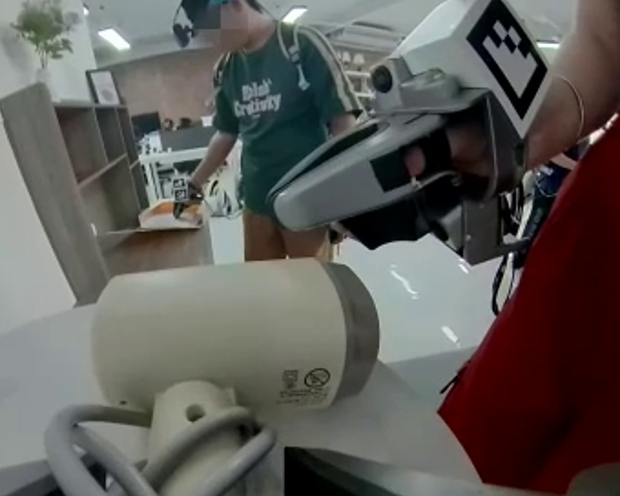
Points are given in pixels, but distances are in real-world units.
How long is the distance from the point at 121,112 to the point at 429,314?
6.796 ft

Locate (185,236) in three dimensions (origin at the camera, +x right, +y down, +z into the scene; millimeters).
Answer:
(-490, -64, 1046)

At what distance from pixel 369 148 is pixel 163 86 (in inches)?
227.55

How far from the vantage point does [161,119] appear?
14.987 ft

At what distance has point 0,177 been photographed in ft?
1.178

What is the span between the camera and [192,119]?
484.8 cm

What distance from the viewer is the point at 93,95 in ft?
3.247

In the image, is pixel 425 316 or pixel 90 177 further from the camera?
pixel 425 316

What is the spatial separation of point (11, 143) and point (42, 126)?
3.65 inches

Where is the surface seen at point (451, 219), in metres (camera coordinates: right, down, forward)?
(0.092, -0.020, 0.190)

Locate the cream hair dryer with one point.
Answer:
(232, 332)

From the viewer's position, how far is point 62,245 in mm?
551

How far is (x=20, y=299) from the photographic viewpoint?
1.199ft

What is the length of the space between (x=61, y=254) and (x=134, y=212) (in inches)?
25.63

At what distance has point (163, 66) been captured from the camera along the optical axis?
4.305 m

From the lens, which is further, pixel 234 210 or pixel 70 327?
pixel 234 210

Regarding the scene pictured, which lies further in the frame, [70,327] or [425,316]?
[425,316]

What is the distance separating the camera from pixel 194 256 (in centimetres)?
91.3
